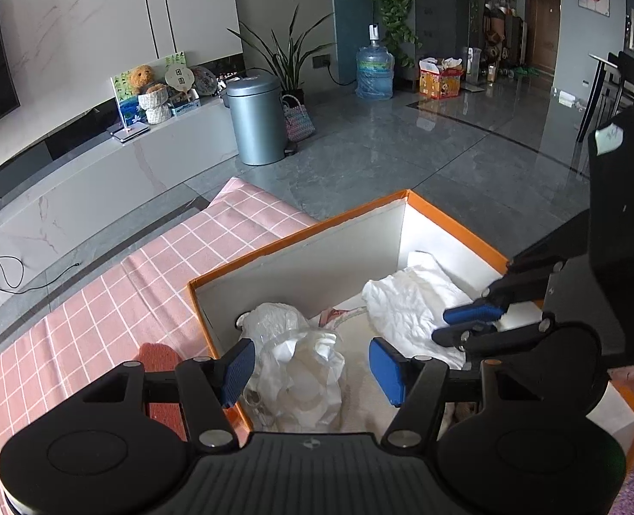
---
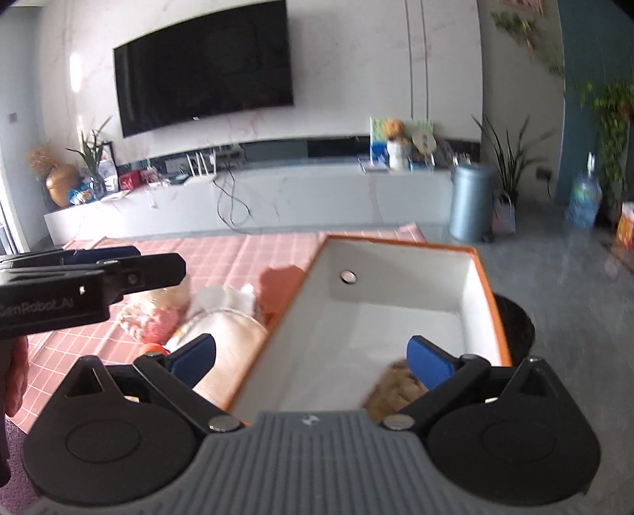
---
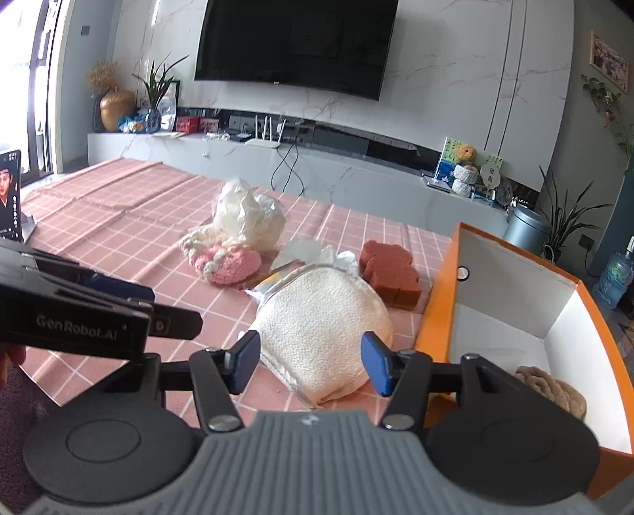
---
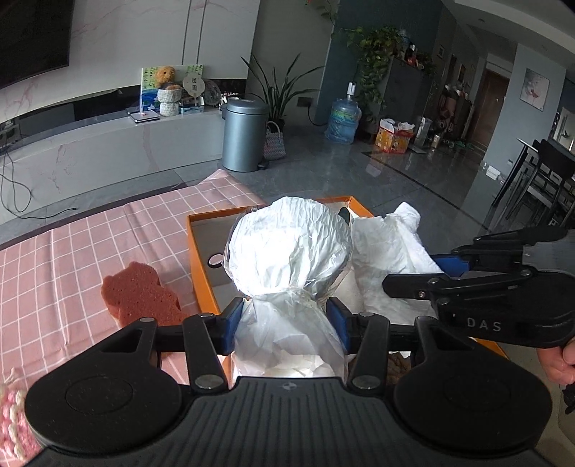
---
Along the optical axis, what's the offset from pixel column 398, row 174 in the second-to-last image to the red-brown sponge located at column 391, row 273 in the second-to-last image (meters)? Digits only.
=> -1.2
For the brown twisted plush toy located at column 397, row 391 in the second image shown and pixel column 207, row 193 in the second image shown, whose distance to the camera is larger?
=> pixel column 207, row 193 in the second image shown
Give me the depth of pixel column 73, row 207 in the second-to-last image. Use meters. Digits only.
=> 0.5
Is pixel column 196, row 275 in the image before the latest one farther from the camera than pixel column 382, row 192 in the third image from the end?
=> Nope
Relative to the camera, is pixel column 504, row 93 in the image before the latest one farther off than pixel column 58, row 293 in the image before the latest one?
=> Yep
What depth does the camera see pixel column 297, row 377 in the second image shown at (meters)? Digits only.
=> 0.3
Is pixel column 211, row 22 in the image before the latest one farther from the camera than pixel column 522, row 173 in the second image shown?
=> Nope
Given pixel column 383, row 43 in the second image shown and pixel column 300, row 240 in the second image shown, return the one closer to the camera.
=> pixel column 300, row 240 in the second image shown
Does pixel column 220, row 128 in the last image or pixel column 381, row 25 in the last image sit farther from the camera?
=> pixel column 381, row 25 in the last image
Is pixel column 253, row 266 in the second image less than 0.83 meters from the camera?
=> Yep
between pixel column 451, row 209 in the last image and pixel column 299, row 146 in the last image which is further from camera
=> pixel column 299, row 146 in the last image
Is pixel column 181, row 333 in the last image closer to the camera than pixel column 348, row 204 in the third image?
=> Yep
